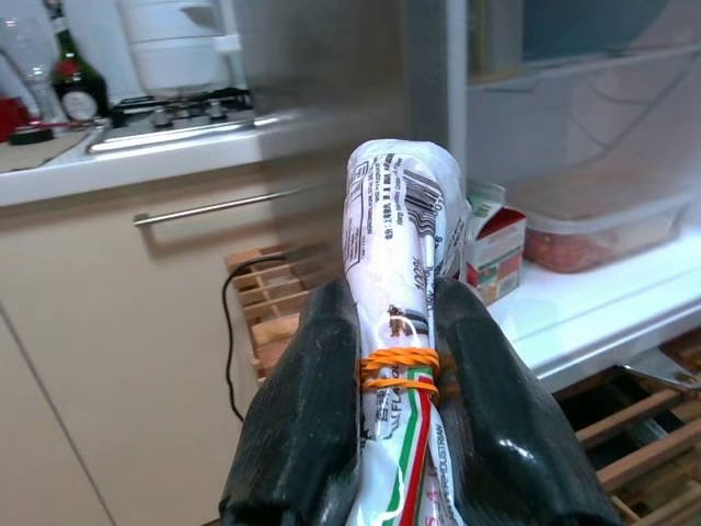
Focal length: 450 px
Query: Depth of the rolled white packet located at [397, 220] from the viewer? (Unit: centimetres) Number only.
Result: 9.1
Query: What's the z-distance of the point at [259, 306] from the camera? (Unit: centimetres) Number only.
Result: 50.5
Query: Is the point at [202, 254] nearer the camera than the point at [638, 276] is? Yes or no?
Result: No.
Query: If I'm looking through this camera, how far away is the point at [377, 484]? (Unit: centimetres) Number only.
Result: 6.3
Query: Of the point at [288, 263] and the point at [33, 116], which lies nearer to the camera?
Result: point at [288, 263]
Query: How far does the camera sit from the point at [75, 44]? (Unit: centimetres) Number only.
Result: 83.3
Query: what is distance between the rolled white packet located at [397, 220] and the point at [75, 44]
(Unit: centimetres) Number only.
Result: 100.2
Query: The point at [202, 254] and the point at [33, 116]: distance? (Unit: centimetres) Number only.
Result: 51.0
